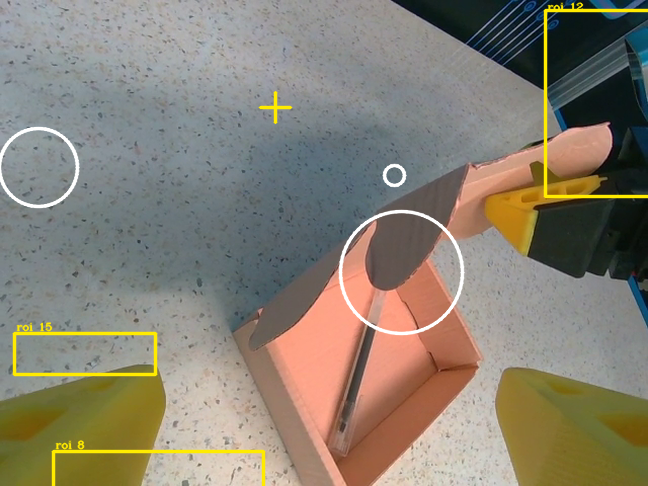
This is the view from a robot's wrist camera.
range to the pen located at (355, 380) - 0.269 metres
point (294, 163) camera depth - 0.318 metres
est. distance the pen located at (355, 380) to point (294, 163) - 0.172 metres
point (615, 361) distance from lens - 0.507 metres
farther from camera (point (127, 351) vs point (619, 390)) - Point (619, 390)
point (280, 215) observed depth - 0.292 metres
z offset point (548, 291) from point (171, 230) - 0.238 metres
